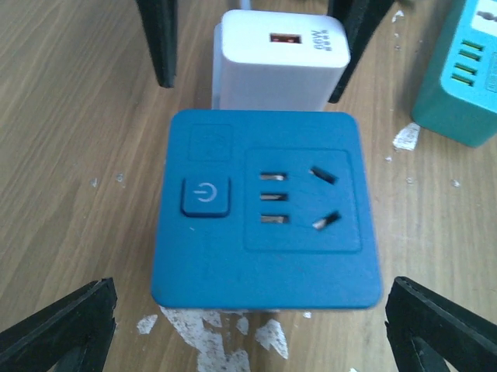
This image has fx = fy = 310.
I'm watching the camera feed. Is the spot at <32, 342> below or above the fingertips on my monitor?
Below

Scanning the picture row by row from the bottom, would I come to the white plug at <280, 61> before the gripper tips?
No

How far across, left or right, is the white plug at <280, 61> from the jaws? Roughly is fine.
1cm to the right

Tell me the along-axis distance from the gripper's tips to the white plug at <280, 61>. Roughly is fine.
Approx. 5cm

